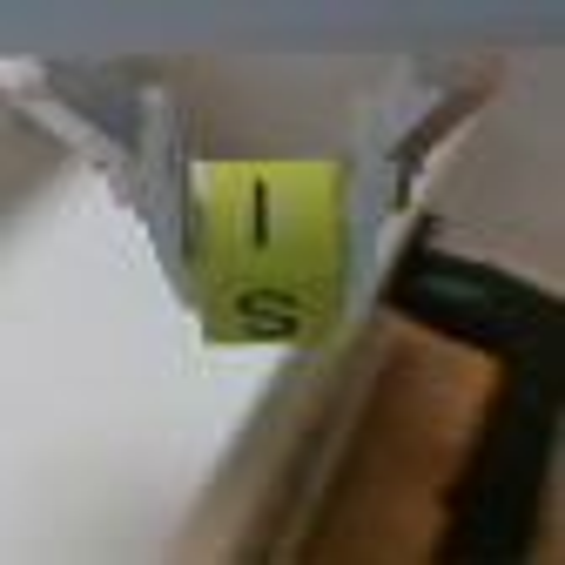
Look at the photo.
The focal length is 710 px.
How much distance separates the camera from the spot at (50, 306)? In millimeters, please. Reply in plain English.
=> In camera coordinates, the spot at (50, 306) has a depth of 305 millimeters.
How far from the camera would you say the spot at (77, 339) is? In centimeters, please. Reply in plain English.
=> From the viewpoint of this photo, the spot at (77, 339) is 29.4 centimeters away.
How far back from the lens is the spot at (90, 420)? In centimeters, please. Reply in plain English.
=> In camera coordinates, the spot at (90, 420) has a depth of 26.9 centimeters.
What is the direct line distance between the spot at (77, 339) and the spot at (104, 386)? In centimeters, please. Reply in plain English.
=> distance from the spot at (77, 339) to the spot at (104, 386) is roughly 2.7 centimeters
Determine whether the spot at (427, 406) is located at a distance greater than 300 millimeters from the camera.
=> Yep.
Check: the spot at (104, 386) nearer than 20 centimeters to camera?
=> Nope.
